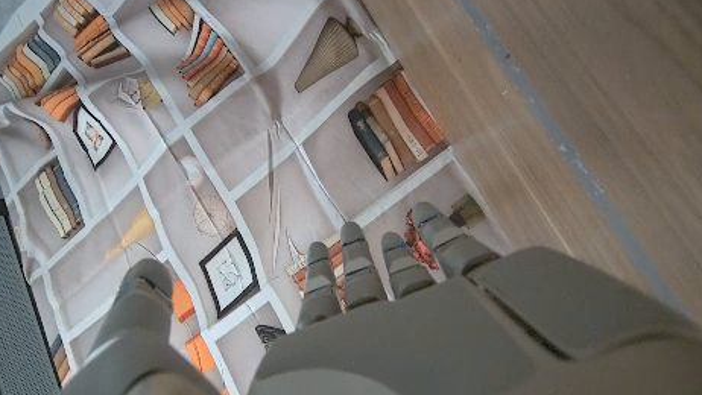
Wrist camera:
I'm trying to tell which is farther from the camera, point (8,382) or point (11,116). Tell me briefly. Point (8,382) is deeper.
Pick the farther one: point (213,245) or point (426,58). Tell me briefly. Point (213,245) is farther.
Tell me how far into the scene point (540,142) sits, measured from the camera. I need it in centimeters. Round it. Tell me briefly. I'd say 28 cm.
Based on this photo, what's the distance between point (11,116) and point (540,142)? I need it in centimeters. Round it. Tell me briefly. Roughly 103 cm in a straight line.
Tell me the distance between the camera and point (561,11). I need it in centimeters. Round it. Tell me briefly. Looks like 19 cm.
